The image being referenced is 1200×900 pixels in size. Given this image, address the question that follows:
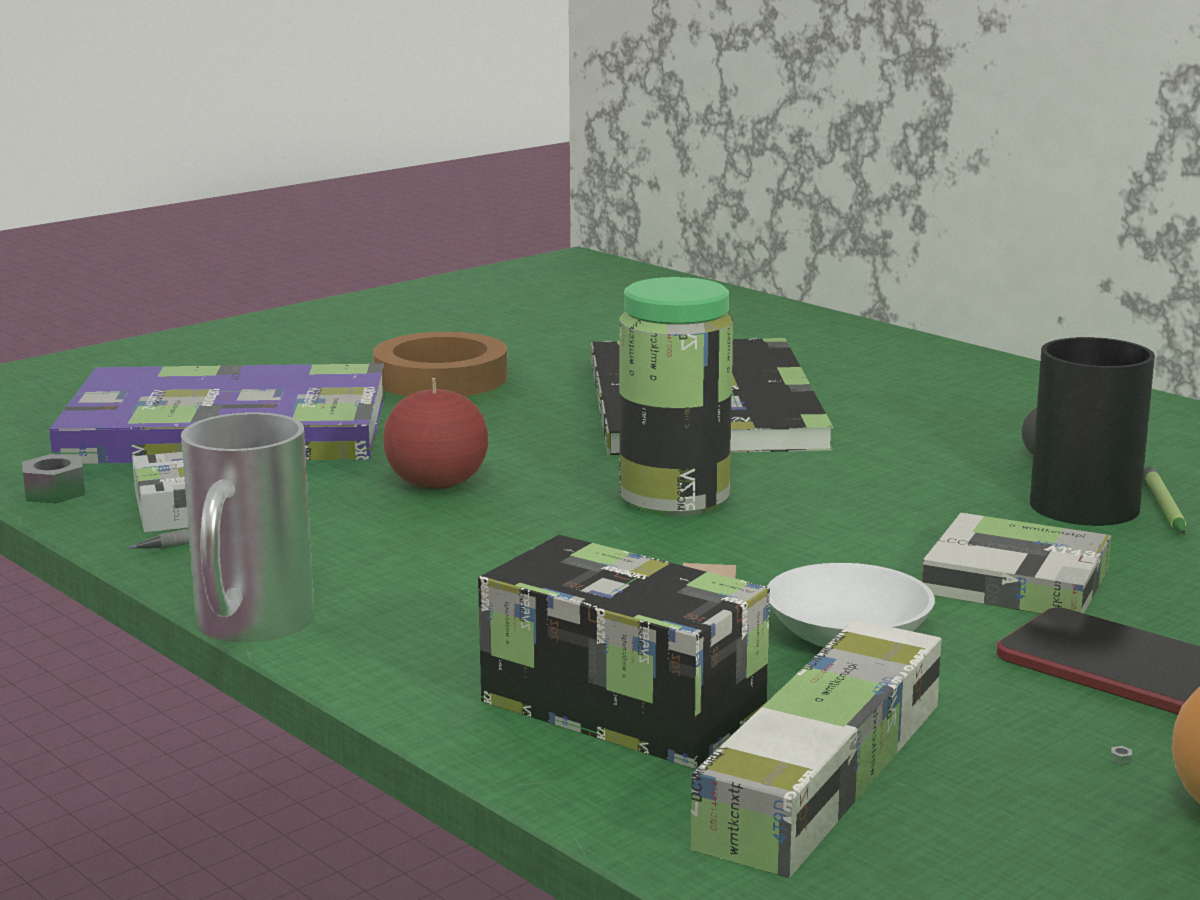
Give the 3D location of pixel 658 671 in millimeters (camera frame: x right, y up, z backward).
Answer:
(28, -106, -911)

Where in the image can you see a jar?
(675, 396)

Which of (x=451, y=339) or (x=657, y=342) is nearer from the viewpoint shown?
(x=657, y=342)

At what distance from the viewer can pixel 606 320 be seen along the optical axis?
5.577ft

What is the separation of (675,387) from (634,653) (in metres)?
0.319

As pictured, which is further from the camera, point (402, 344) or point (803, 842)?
point (402, 344)

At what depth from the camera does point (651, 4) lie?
1.822 m

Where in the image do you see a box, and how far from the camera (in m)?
(814, 748), 0.852 m

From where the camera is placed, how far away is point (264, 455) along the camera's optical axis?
1.024 metres

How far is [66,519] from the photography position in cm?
123.6

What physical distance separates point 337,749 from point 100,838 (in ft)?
4.847

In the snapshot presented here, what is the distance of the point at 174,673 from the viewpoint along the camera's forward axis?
9.110ft

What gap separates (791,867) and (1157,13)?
33.70 inches

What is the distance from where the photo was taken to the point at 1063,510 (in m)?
1.223

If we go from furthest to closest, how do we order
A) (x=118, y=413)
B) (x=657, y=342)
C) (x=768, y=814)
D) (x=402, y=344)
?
(x=402, y=344) → (x=118, y=413) → (x=657, y=342) → (x=768, y=814)

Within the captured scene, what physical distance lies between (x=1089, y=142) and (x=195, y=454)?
801 millimetres

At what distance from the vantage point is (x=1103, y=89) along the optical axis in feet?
4.833

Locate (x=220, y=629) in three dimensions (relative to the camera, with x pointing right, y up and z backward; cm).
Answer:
(-21.1, -10.0, -105.6)

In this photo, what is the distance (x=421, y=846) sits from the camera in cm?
231.7
